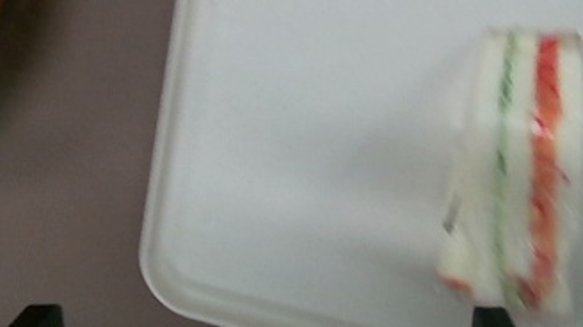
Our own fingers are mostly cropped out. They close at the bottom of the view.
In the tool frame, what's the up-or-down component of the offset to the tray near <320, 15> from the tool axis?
5.9 cm up
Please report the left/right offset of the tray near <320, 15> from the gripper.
1.1 cm to the right
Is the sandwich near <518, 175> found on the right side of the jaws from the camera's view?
yes
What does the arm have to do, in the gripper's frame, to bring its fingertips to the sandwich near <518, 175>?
11.5 cm to the right, 2.4 cm down, 19.9 cm forward
